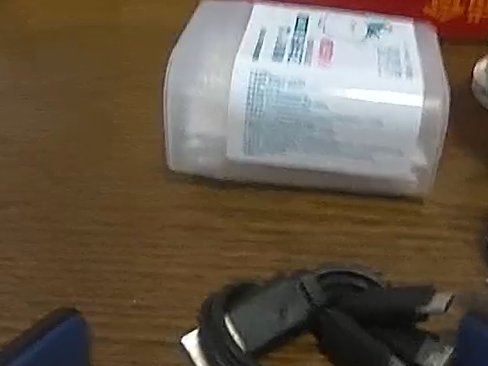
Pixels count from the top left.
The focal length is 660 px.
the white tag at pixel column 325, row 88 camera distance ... 7.2 in
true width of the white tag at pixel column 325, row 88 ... 2.1 in
